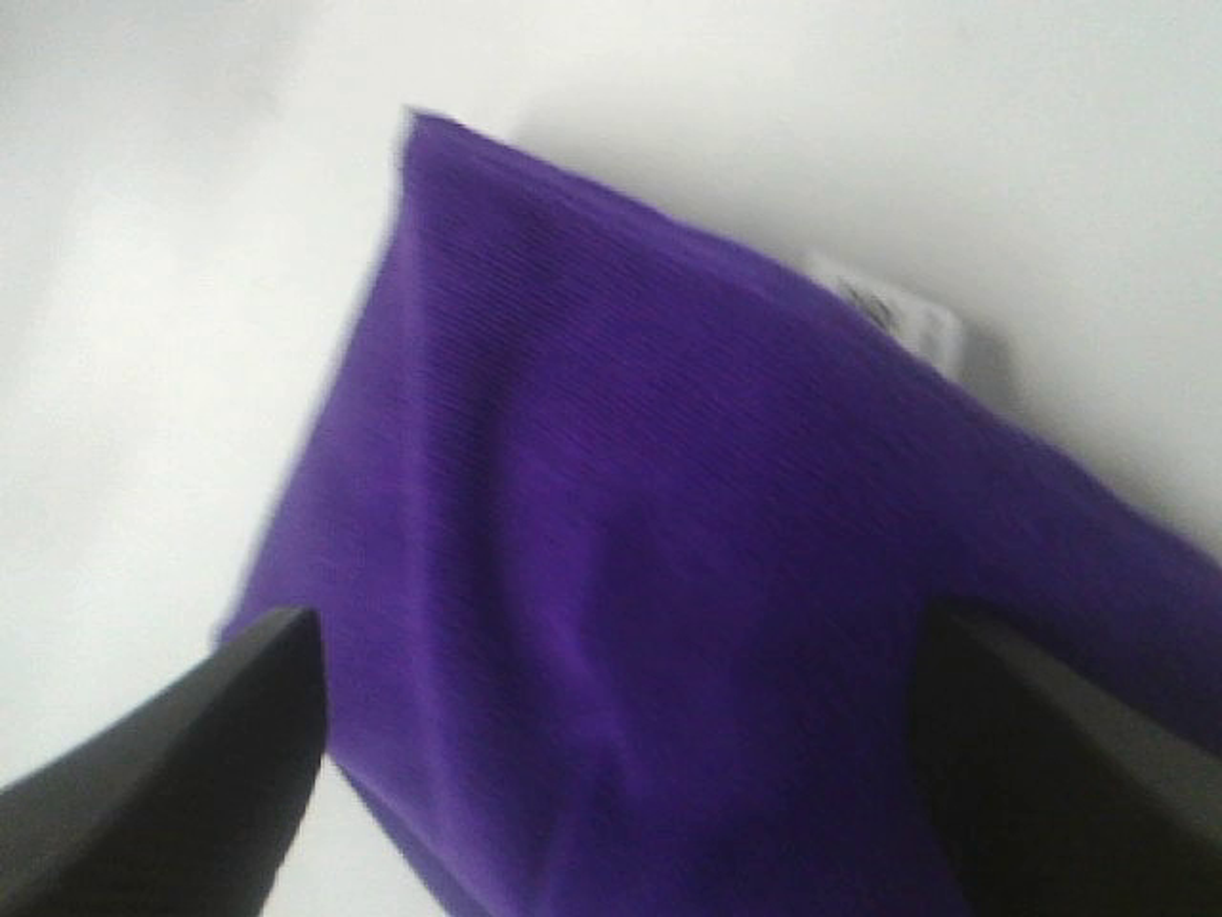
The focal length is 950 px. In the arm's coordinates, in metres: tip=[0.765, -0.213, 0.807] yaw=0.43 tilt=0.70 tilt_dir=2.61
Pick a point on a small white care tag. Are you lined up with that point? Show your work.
Small white care tag: at (927, 329)
Where the gripper would land if lowered straight down: (780, 652)
Gap right in the image: about 0.032 m
Gap up in the image: about 0.063 m
Image right, in the arm's axes = (cos(yaw), sin(yaw)) = (cos(0.43), sin(0.43)) = (0.909, 0.417)
Image up, in the arm's axes = (-sin(yaw), cos(yaw)) = (-0.417, 0.909)
Move = gap right * image right + gap up * image up = 0.032 * (0.909, 0.417) + 0.063 * (-0.417, 0.909) = (0.003, 0.071) m
New position = tip + move = (0.765, -0.213) + (0.003, 0.071) = (0.768, -0.142) m
Length of the move = sqrt(0.003^2 + 0.071^2) = 0.071 m
Lined up (within 0.02 m)? 0.071 >= 0.02, so no
